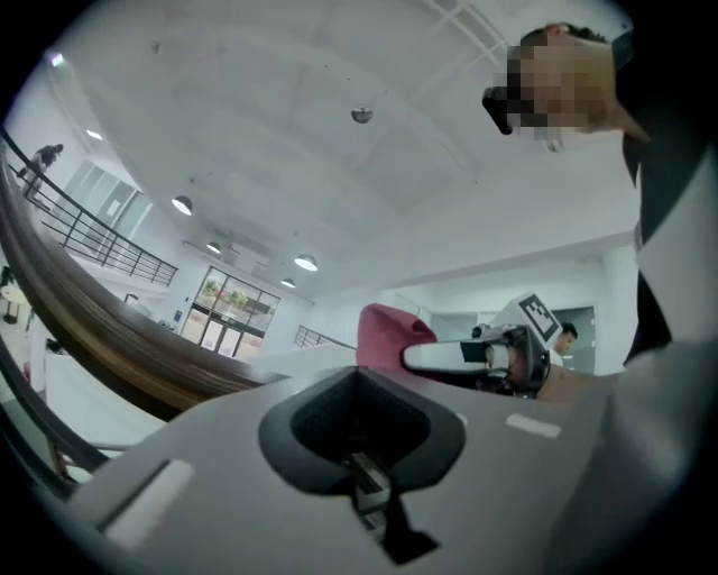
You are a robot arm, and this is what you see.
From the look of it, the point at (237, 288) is 19.4 ft from the camera.
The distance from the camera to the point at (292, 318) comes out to 21.8 ft.
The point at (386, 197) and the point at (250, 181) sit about 9.6 ft from each other.
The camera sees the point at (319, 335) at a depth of 14.7 ft.
